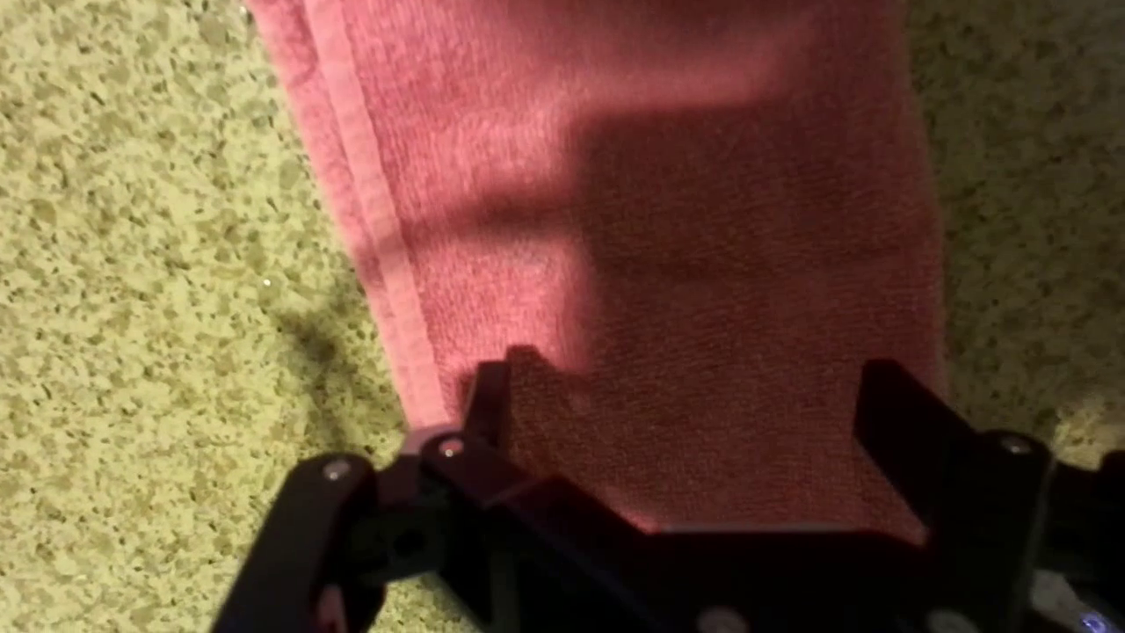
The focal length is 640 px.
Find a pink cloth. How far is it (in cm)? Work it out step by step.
Location: (622, 172)
Endpoints: (355, 266), (939, 266)
Span in pixels = 939 − 355 = 584 px
Physical span ≈ 15.7 cm
Depth = focal length × physical span / span in pixels = 640 × 15.7 / 584 = 17.2 cm
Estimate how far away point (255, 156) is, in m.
0.177
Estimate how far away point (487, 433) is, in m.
0.126
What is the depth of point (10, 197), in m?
0.184
